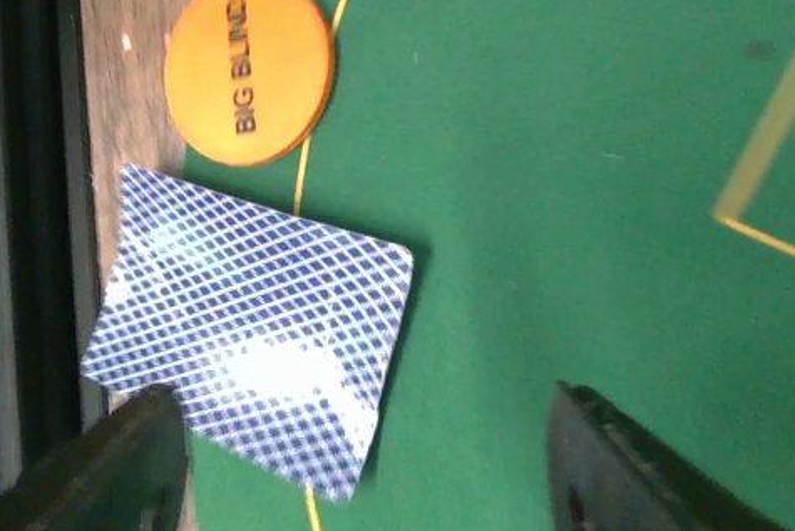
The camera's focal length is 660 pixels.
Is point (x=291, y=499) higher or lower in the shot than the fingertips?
lower
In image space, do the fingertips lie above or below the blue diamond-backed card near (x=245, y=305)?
below
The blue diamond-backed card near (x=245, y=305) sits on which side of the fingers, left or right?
left
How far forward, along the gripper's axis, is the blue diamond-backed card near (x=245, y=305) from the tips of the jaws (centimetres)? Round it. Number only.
6
